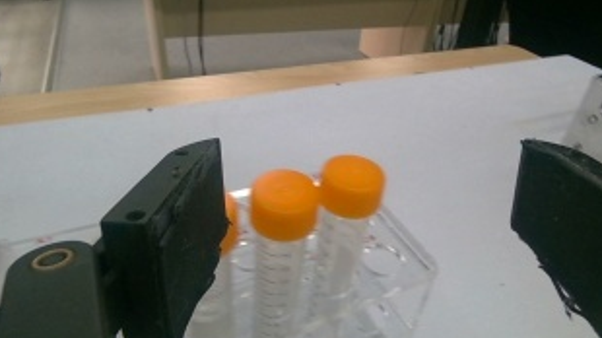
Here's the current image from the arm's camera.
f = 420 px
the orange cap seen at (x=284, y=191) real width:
1.9 cm
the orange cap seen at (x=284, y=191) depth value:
12.3 cm
